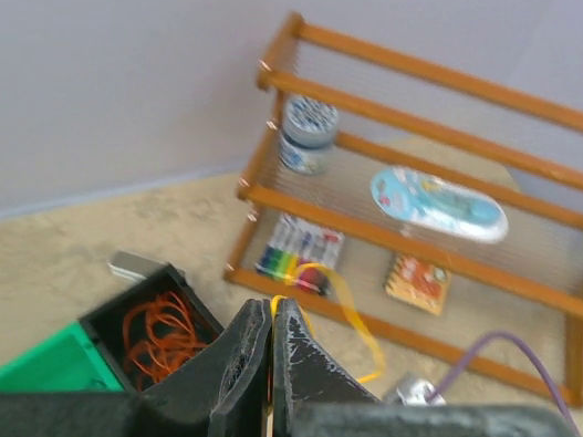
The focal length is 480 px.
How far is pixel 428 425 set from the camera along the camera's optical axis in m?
0.031

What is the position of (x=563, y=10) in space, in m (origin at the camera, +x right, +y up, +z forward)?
(0.414, 0.316, 0.715)

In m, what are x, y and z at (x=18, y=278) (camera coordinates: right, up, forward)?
(-0.359, -0.079, 0.626)

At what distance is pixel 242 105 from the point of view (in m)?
0.670

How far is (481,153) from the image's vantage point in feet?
1.448

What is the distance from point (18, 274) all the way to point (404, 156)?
52.7 cm

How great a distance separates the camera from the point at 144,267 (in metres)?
0.615

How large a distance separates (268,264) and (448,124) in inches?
11.73

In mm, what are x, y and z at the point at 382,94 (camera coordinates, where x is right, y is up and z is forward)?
(92, 125, 481)

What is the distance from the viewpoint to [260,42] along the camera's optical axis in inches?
23.36

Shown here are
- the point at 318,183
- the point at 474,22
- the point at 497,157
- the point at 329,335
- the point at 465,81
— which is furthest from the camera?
the point at 474,22

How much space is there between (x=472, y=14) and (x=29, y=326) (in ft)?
2.411

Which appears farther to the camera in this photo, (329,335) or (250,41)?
(329,335)

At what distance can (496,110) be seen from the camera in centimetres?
48.9

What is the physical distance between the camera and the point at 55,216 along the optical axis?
68.4 centimetres

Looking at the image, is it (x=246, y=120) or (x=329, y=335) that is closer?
(x=329, y=335)

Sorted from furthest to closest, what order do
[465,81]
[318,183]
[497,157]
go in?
[318,183] → [465,81] → [497,157]

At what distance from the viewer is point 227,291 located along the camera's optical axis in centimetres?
65.0

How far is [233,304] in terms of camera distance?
2.099 ft

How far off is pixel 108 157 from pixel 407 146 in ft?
1.344

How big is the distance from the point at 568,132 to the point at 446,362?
0.325 meters

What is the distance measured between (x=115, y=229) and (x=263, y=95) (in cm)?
28.4
